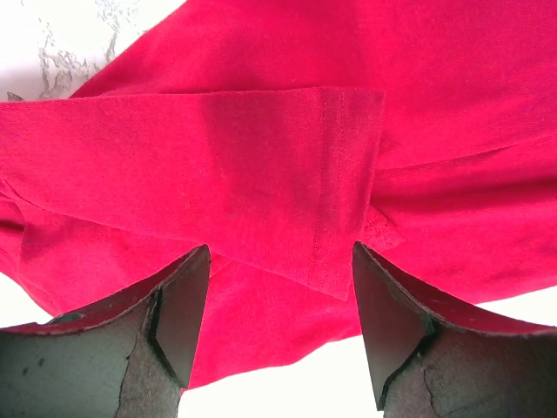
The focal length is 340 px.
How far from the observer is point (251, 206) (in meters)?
0.163

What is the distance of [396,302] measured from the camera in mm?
90

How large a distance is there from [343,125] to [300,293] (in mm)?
106

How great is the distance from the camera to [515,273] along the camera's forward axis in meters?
0.180

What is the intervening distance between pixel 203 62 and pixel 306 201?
0.240 feet

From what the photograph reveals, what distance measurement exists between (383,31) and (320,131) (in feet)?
0.153

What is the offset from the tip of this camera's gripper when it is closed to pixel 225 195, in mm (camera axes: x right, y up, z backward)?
(-25, 26, -11)

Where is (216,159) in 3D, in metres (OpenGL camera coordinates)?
(-0.029, 0.022, -0.150)

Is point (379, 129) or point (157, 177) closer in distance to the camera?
point (379, 129)

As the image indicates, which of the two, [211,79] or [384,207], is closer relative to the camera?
[211,79]

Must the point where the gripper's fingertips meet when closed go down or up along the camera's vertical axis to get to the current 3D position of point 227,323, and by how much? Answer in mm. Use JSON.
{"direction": "down", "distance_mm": 52}

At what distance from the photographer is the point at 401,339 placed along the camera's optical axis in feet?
0.284

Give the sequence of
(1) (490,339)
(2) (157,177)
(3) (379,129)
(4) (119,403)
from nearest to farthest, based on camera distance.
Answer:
1. (1) (490,339)
2. (4) (119,403)
3. (3) (379,129)
4. (2) (157,177)

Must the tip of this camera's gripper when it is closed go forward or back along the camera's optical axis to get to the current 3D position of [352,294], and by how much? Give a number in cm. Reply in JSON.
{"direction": "forward", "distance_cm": 4.7}

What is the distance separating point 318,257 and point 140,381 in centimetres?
10.9

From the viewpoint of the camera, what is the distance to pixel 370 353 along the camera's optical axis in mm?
118

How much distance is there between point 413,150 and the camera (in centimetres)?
15.5

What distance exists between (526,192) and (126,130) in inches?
7.19

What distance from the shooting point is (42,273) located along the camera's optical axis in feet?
0.645

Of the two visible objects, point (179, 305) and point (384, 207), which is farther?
point (384, 207)

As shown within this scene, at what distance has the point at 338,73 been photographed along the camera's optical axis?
14.0 cm

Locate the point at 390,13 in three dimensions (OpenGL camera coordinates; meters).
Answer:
(0.042, 0.077, -0.132)

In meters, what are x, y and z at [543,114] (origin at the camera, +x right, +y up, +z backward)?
(0.111, 0.041, -0.144)

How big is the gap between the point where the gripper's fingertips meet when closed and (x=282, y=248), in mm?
24

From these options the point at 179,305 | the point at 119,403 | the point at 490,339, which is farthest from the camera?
the point at 179,305

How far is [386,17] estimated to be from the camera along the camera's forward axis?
132mm

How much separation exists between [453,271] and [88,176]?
19.3cm
